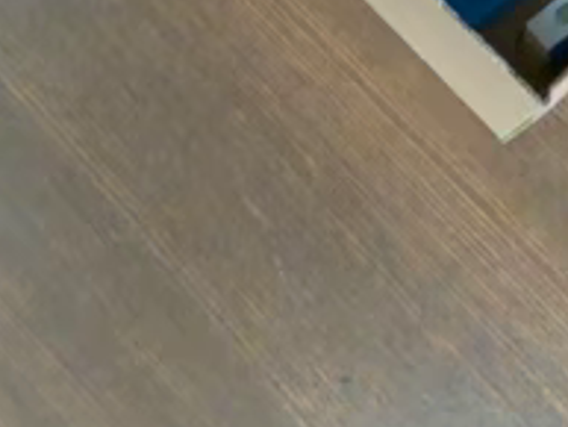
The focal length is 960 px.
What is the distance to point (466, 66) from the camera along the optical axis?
1.014 feet

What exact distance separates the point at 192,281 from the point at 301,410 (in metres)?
0.06

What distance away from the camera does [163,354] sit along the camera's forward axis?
1.238ft

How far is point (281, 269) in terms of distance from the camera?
0.37m

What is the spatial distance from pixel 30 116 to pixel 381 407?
0.18 meters

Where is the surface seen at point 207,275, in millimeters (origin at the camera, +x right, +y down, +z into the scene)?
(-31, 24, 376)

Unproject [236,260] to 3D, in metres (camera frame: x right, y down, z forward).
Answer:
(-0.019, 0.018, 0.376)

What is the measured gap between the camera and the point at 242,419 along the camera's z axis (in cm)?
37.4

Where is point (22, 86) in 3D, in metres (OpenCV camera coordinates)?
(-0.108, -0.052, 0.386)

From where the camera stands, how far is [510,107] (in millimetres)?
305

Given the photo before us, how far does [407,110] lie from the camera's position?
0.37m

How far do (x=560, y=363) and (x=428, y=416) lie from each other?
0.05 m

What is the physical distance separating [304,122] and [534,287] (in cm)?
10.6

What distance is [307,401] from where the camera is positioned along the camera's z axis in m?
0.37

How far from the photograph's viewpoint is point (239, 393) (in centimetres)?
37.4

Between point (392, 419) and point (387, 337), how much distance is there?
0.100 ft

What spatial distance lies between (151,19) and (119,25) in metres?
0.01

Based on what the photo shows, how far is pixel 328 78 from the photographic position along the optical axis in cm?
37.4
